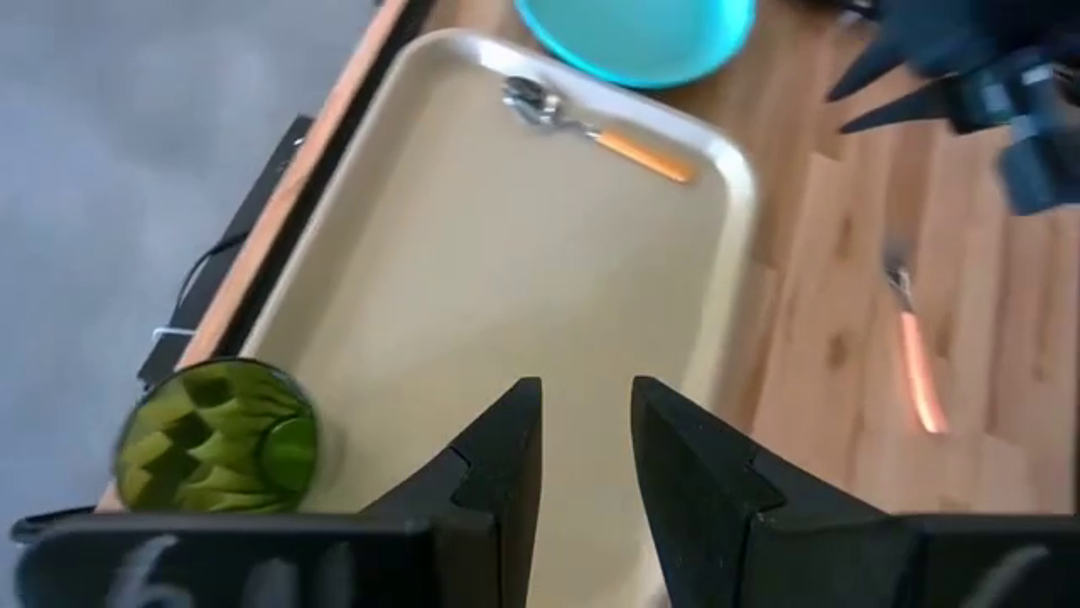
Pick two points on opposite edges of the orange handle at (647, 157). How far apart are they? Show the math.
Real span ≈ 9.8 cm
Endpoints: (597, 136), (692, 176)
Span in pixels = √((692 − 597)² + (176 − 136)²) = 103 px
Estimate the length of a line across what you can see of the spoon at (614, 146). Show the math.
Real span ≈ 18.6 cm
Endpoints: (503, 87), (680, 182)
Span in pixels = √((680 − 503)² + (182 − 87)²) = 201 px
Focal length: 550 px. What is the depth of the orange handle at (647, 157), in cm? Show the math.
Distance from the camera = focal length × real span / span in pixels = 550 × 9.8 / 103 = 52.3 cm
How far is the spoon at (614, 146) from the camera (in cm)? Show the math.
Distance from the camera = focal length × real span / span in pixels = 550 × 18.6 / 201 = 50.9 cm
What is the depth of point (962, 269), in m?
0.556
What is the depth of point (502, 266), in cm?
47.1
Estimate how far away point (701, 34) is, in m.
0.567
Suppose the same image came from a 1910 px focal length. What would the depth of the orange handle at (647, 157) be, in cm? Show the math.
Distance from the camera = focal length × real span / span in pixels = 1910 × 9.8 / 103 = 181.7 cm
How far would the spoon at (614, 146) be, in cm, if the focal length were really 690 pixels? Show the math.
Distance from the camera = focal length × real span / span in pixels = 690 × 18.6 / 201 = 63.9 cm
